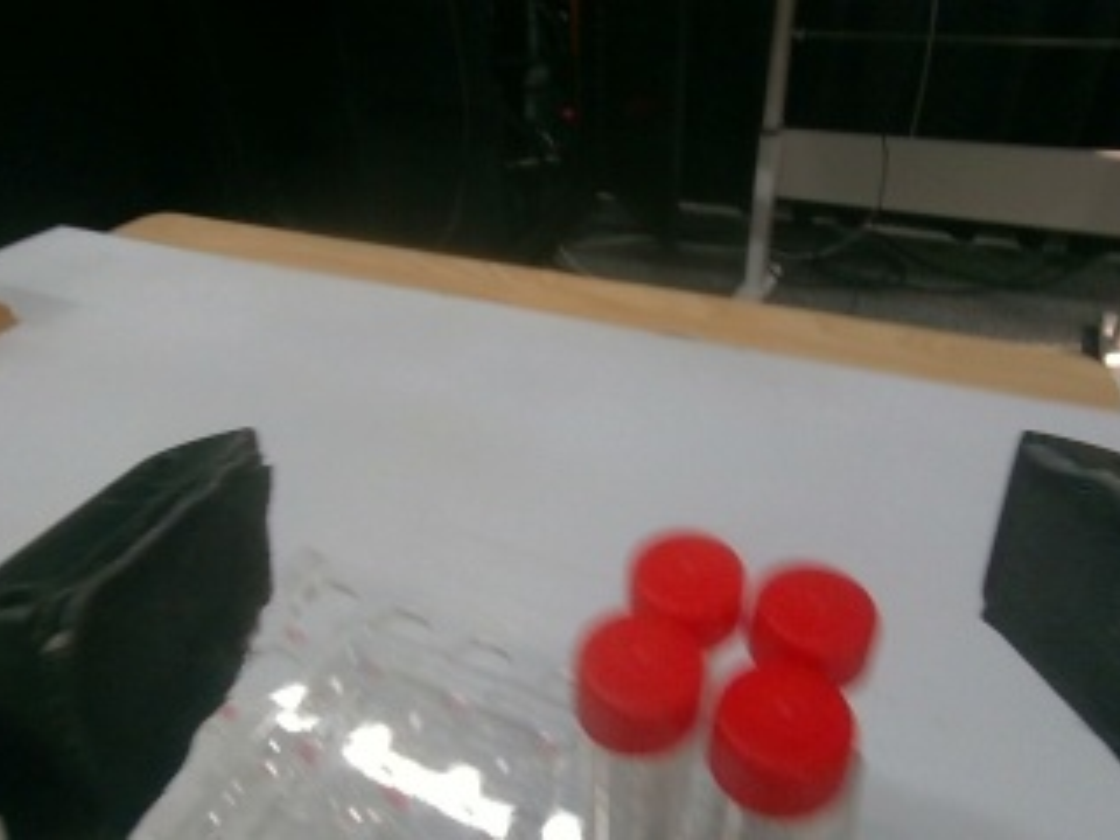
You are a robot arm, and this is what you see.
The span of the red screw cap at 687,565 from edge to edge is 0.8 inches.
